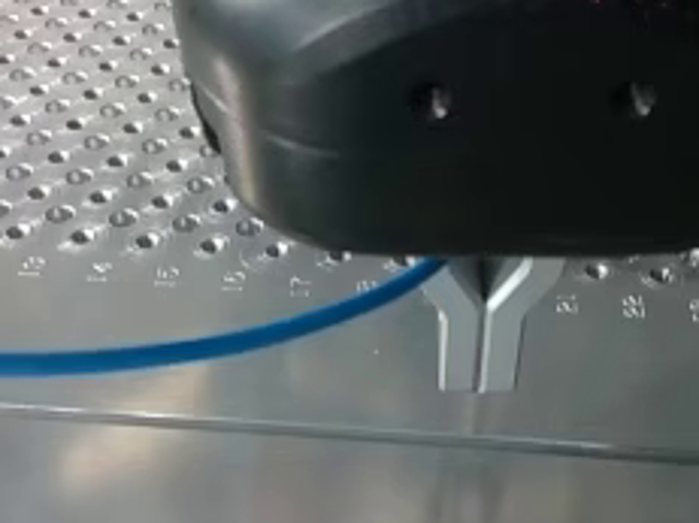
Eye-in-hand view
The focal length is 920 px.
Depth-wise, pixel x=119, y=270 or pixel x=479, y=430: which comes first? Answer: Pixel x=479, y=430
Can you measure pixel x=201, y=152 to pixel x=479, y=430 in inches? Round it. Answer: Approx. 6 inches
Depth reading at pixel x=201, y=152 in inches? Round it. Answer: Approx. 13 inches
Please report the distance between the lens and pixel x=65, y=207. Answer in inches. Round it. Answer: Approx. 12 inches
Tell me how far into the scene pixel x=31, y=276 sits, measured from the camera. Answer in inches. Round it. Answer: Approx. 11 inches
